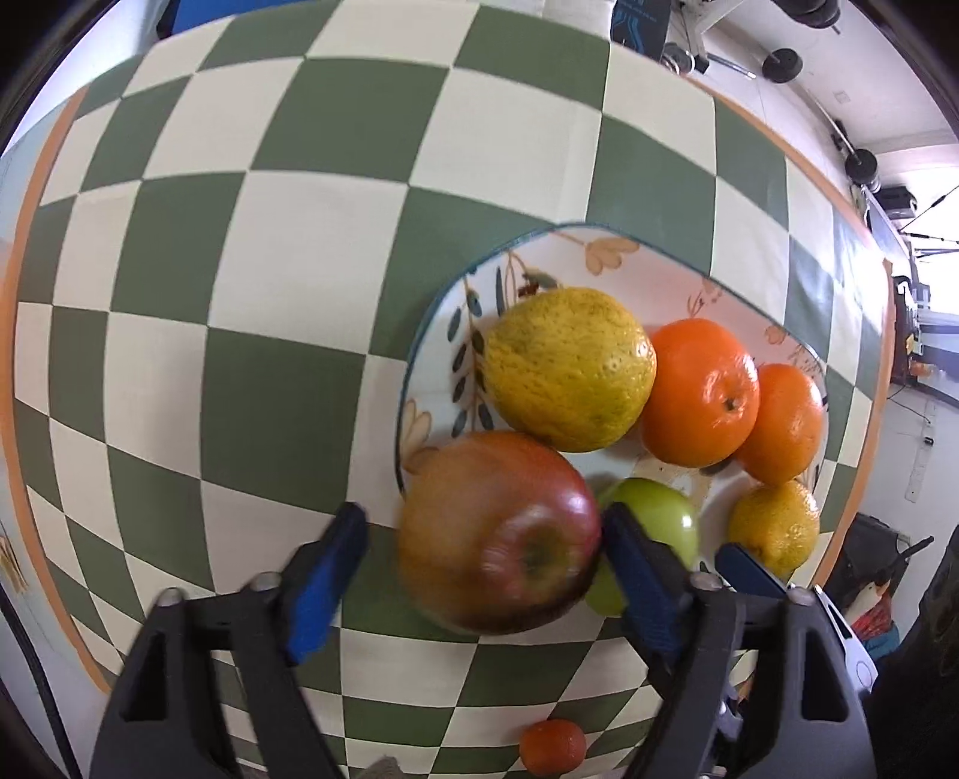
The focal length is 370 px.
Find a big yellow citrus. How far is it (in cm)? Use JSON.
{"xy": [566, 368], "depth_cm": 9.6}
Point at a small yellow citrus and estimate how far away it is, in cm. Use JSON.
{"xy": [773, 524], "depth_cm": 13.8}
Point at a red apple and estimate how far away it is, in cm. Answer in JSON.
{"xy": [500, 533], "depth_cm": 8.3}
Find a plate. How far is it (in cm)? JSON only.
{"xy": [431, 335], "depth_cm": 12.0}
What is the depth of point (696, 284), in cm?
13.5
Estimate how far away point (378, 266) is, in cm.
13.8
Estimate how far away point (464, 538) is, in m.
0.083
